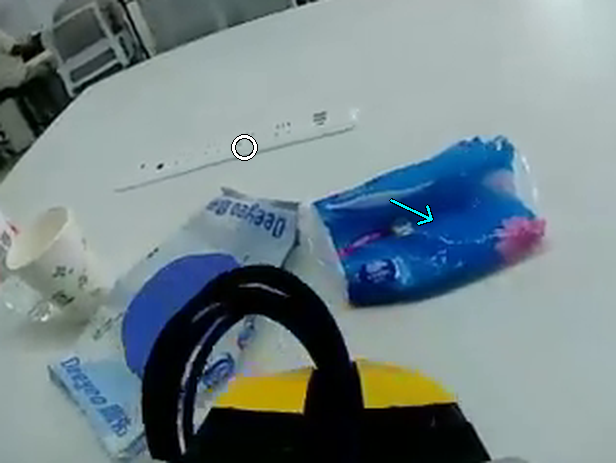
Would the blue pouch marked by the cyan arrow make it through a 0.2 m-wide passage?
Yep
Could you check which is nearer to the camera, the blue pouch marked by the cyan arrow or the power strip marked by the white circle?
Looks like the blue pouch.
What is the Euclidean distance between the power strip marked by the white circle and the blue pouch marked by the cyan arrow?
Straight line: 0.27 m.
